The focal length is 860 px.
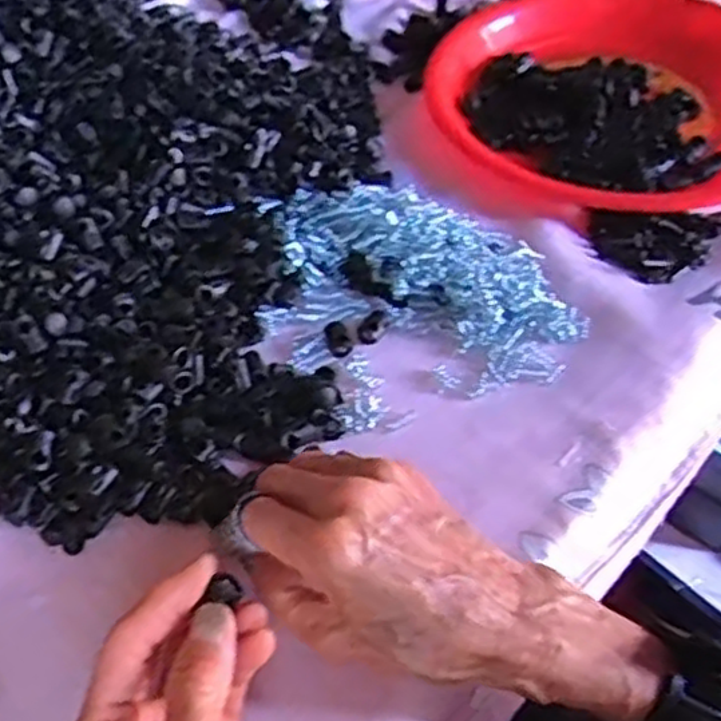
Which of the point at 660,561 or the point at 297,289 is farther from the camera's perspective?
the point at 660,561

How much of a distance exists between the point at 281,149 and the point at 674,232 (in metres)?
0.254

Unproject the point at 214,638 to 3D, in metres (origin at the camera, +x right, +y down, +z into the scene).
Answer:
(-0.052, 0.100, 0.297)

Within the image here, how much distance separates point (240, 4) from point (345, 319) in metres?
0.373

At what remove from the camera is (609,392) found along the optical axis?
1.573 ft

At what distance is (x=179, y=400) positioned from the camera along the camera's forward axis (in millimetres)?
432

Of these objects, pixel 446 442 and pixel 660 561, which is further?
pixel 660 561

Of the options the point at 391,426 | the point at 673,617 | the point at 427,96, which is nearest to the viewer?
the point at 391,426

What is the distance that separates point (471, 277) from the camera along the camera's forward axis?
1.671 ft

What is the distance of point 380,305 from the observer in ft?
1.658

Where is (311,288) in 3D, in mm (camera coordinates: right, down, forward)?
(-30, -42, 511)

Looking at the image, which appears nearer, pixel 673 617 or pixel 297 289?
pixel 297 289

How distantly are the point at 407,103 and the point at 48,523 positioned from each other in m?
0.413

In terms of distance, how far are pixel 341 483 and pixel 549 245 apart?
0.293 metres

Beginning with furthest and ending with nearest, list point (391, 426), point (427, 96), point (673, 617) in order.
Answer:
point (427, 96) > point (673, 617) > point (391, 426)

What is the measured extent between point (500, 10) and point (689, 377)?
1.382 ft

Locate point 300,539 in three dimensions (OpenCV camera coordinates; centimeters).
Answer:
(-2.3, 6.7, 31.5)

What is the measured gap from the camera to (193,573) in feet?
1.010

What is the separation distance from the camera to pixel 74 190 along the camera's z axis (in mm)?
527

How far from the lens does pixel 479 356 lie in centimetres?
48.9

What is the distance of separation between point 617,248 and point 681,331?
7.8 centimetres

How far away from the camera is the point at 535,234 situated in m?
0.577

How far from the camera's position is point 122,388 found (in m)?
0.419
